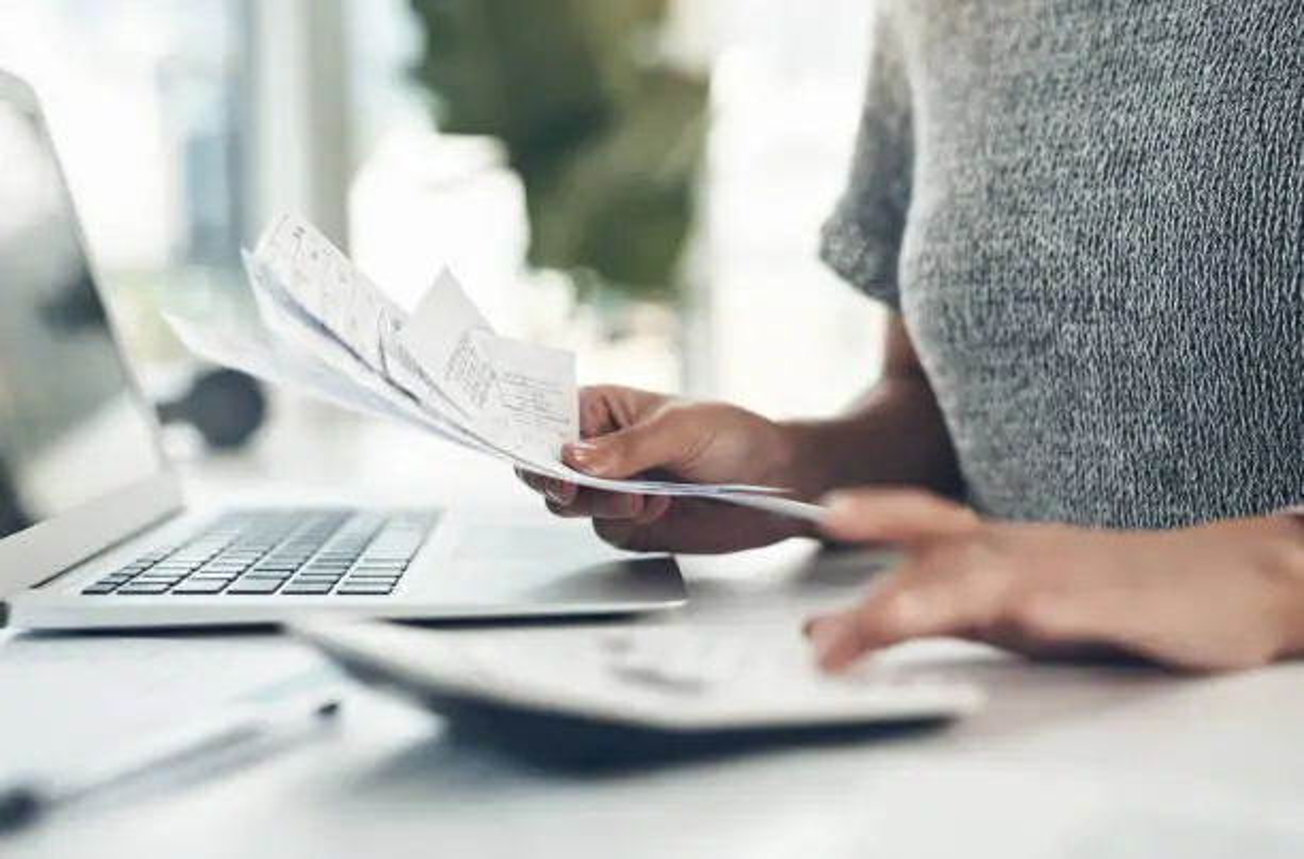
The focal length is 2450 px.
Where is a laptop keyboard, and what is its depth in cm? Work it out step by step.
Location: (280, 557)
Opposite edges: (84, 591), (425, 540)
Size in the image = sqrt((425 - 84)^2 + (591 - 540)^2) = 345 px
Real size: about 12.0 cm
Distance = focal length * real size / size in the image = 2450 * 12.0 / 345 = 85.2 cm
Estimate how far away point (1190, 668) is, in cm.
67.7
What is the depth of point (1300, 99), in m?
0.84
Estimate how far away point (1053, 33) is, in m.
0.93
